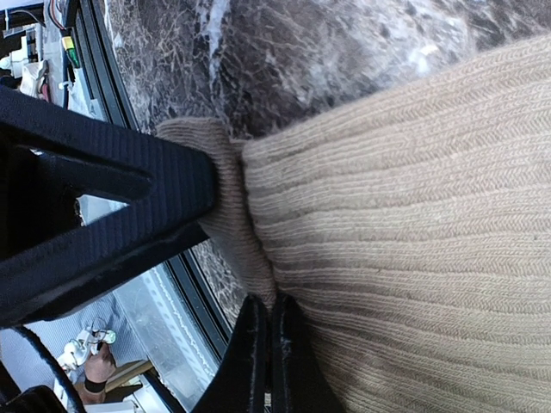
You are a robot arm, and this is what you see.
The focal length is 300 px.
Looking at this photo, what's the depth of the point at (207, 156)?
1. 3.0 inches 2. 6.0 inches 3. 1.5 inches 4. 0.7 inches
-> 1.
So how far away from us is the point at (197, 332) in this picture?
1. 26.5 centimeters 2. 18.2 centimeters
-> 2.
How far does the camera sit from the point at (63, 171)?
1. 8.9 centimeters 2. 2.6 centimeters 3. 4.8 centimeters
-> 1.
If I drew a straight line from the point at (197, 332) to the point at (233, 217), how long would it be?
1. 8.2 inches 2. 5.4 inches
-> 2.
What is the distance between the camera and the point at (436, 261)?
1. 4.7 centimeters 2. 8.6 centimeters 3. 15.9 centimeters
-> 1.
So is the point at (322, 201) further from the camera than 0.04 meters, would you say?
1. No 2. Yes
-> 2.
